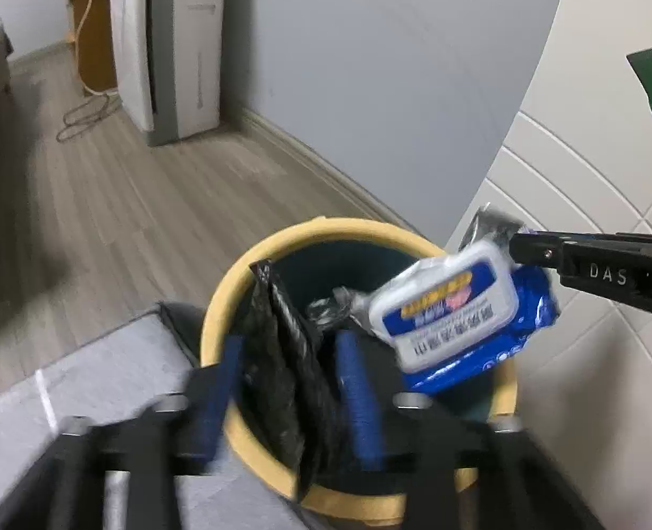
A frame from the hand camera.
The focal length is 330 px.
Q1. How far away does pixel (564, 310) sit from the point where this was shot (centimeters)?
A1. 30.3 cm or so.

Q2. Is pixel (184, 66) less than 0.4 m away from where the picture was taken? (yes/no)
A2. No

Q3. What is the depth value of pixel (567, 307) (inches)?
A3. I'd estimate 11.7 in.

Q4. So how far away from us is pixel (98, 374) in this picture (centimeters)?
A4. Somewhere near 19.9 cm.

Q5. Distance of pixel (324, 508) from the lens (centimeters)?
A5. It's roughly 15.4 cm from the lens.

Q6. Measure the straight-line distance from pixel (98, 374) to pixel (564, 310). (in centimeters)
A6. 46.5 cm

